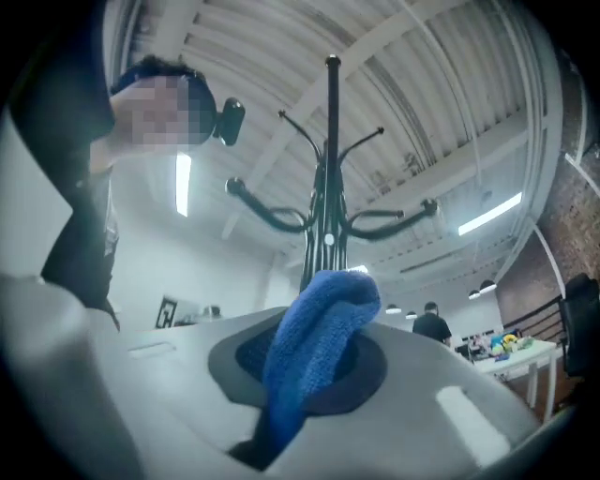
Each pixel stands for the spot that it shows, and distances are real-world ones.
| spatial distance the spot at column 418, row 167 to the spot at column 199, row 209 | 3.61 meters |
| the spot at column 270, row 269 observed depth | 3.01 meters |
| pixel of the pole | column 330, row 142 |
